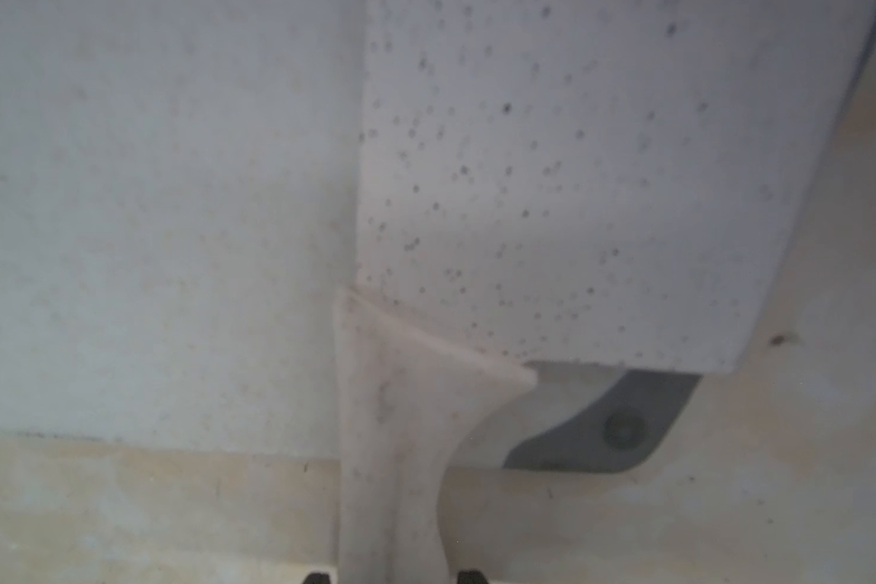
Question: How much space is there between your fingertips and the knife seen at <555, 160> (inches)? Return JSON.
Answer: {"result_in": 3.4}

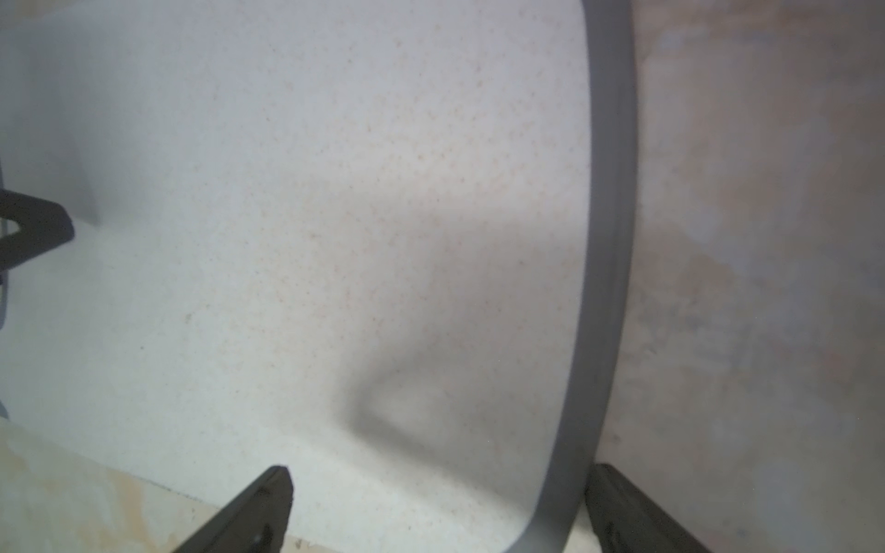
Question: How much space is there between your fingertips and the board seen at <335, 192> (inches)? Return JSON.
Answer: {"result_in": 3.5}

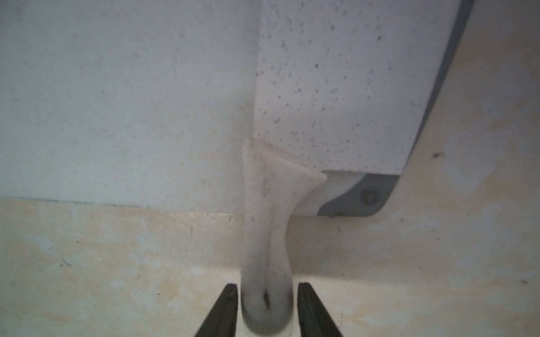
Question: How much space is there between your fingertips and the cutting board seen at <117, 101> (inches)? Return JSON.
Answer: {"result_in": 4.0}

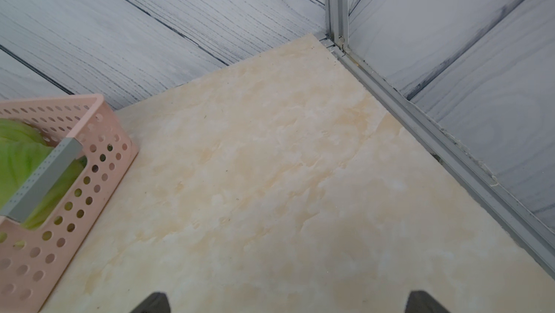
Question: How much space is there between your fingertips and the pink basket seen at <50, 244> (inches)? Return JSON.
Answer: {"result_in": 9.9}

